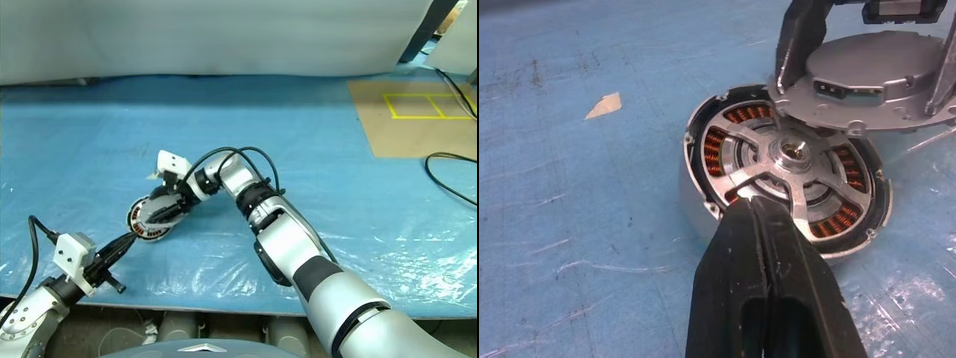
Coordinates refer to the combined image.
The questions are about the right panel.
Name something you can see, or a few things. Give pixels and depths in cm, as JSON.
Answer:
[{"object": "spoked rotor", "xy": [792, 153], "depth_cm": 13.8}]

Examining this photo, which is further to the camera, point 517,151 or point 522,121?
point 522,121

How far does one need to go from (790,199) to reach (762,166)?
0.019 metres

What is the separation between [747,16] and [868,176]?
0.259 meters

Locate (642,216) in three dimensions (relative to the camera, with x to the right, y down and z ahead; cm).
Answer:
(-3.9, 1.8, 15.7)

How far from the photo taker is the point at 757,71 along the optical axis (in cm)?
24.4

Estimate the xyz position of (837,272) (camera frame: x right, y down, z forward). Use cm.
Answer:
(5.3, 4.0, 12.8)

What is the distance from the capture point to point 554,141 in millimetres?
205

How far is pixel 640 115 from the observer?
0.217m

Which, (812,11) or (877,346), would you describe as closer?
(877,346)

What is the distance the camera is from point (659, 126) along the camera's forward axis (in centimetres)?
20.6

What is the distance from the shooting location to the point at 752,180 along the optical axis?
0.132 metres

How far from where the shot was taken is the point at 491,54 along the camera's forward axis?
31.2cm

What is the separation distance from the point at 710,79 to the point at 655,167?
0.341ft

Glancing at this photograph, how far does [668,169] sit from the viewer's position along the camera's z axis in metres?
0.177

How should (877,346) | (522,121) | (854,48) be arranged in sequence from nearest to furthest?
(877,346) → (854,48) → (522,121)

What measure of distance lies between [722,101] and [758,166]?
1.80 inches

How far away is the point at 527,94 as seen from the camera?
25.3 cm
